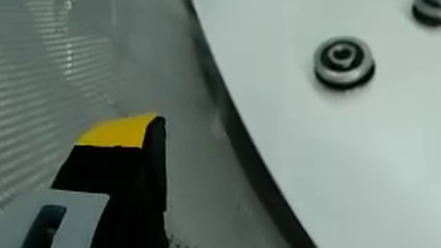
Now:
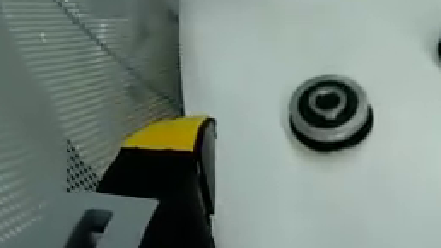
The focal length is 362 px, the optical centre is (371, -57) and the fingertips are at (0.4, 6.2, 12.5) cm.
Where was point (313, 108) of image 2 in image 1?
[333, 59]
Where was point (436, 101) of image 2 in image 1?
[417, 48]
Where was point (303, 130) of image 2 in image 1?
[325, 76]
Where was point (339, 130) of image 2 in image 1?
[353, 73]
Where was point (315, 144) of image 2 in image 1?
[334, 85]
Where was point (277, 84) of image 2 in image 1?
[295, 51]
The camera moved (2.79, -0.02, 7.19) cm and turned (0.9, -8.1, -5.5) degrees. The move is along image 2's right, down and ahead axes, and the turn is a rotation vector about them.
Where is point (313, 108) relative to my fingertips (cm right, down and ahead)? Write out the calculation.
In image 1: (333, 59)
Lens distortion: large, but it mostly cancels out here
Without the rotation = (333, 59) rotated by (-0.9, 8.1, 5.5) degrees = (373, 63)
Parallax in x = 373 − 313 = 60 px
Pixels from centre = 373 − 371 = 2 px
Depth = (focal length × move right − pixels from centre × move ahead) ÷ parallax = (362 × 2.79 − 2 × 7.19) ÷ 60 = (1009.98 − 14.38) ÷ 60 = 995.6 ÷ 60 = 16.6 cm
Right of the camera ≈ -2.9 cm
Down from the camera ≈ 8.2 cm
Offset = (right, down, depth) − fingertips = (-2.9, 8.2, 16.6) − (0.4, 6.2, 12.5) = (-3.3, 2.0, 4.1) cm
Between the fingers? no
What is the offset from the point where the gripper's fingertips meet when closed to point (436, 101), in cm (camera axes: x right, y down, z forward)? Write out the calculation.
In image 1: (417, 48)
Lens distortion: too large to triangulate
Estimated depth ≈ 19.1 cm
Right of the camera ≈ 3.7 cm
Down from the camera ≈ 9.0 cm
Offset = (right, down, depth) − fingertips = (3.7, 9.0, 19.1) − (0.4, 6.2, 12.5) = (3.3, 2.8, 6.6) cm
Between the fingers? no
